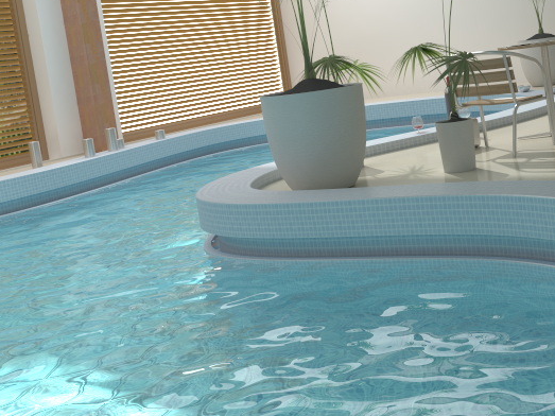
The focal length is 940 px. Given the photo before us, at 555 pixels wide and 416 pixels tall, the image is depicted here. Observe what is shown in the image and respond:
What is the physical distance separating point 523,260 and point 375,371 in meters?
1.45

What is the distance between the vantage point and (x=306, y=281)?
481 centimetres

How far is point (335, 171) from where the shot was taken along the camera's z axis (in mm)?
5800

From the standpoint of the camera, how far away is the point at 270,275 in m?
5.07

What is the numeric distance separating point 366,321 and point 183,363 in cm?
77

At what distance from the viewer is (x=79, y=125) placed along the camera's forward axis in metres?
12.0

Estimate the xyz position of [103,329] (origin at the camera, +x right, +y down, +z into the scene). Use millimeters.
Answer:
(-797, 557, 4534)

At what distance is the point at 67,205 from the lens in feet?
30.6

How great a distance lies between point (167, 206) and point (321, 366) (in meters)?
4.89

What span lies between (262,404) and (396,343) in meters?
0.65

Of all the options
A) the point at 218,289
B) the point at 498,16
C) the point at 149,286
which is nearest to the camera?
the point at 218,289

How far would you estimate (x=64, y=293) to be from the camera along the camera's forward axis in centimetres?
544

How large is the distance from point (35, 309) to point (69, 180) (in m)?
4.84

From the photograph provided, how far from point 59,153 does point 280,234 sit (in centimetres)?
699

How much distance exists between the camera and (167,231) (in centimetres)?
694

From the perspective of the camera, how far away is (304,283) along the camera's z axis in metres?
4.77

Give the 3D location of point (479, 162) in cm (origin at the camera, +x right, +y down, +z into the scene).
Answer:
(135, -30, 619)

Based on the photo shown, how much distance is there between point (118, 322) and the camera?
4.62 metres

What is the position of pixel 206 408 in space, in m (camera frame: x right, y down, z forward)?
(-0.23, 0.67, 3.29)

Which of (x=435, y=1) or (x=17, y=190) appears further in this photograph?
(x=435, y=1)

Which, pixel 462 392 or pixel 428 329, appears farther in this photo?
pixel 428 329

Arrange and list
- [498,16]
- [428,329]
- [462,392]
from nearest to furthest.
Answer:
[462,392]
[428,329]
[498,16]

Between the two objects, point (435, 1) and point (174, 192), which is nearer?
point (174, 192)
